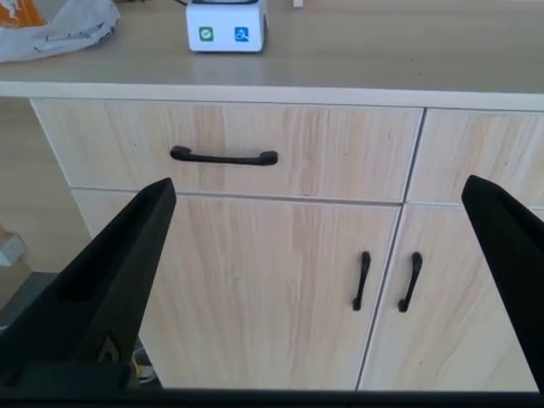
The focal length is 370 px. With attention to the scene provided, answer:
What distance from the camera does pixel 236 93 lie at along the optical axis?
423 millimetres

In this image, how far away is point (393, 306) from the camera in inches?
23.90

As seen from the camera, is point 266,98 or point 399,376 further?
point 399,376

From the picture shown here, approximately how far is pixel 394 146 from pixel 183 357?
612mm

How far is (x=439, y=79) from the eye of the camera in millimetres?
413

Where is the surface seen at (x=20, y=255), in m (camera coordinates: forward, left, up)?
(1.379, 0.904, -0.187)

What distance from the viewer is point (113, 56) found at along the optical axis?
0.52m

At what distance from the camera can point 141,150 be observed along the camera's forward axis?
19.04 inches

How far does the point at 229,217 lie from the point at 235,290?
159mm

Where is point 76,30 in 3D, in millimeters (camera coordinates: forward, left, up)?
(521, 269, 240)

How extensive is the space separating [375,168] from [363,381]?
0.51 metres

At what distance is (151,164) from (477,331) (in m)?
0.60

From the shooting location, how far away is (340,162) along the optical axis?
1.506 feet

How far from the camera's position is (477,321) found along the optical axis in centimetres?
60.4

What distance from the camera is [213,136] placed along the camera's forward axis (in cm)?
45.9

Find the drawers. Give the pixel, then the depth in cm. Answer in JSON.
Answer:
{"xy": [307, 136], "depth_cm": 44.4}

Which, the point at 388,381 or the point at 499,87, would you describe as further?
the point at 388,381

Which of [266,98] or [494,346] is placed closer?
[266,98]
